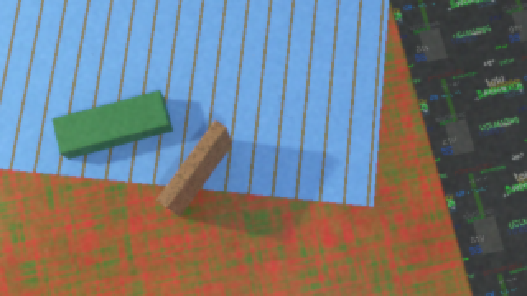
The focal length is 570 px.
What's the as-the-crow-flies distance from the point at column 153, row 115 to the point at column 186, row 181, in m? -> About 0.078 meters
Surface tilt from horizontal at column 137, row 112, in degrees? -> About 0°
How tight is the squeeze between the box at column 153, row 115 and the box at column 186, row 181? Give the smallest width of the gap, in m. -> About 0.038 meters
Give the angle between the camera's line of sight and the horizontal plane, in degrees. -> About 75°
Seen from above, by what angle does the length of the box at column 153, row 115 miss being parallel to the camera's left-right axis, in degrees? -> About 16°
